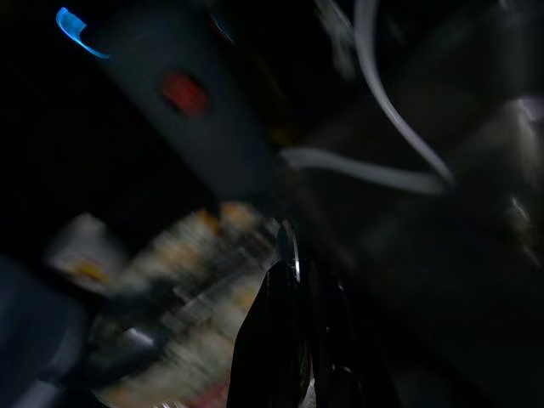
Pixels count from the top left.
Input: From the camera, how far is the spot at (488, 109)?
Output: 21.4 inches
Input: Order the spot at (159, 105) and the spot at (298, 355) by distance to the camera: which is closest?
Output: The spot at (298, 355)
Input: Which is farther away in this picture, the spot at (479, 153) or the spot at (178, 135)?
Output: The spot at (479, 153)
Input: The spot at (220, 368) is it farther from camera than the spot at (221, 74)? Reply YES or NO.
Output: NO
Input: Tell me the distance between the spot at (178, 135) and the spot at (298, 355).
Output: 13.8 inches
